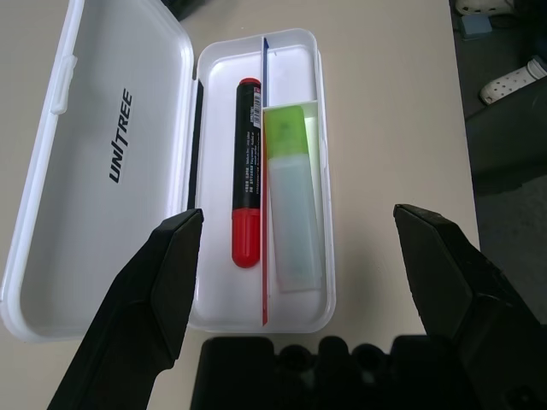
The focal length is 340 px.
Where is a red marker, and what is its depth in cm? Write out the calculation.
Position in the image: (245, 196)
Edges: (233, 172), (260, 173)
Apparent size = sqrt((260 - 233)^2 + (173 - 172)^2) = 27 px
Actual size: about 1.6 cm
Distance from the camera = focal length * actual size / apparent size = 340 * 1.6 / 27 = 20.1 cm
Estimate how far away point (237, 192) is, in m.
0.199
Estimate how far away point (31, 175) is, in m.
0.123
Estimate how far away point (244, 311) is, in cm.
18.6
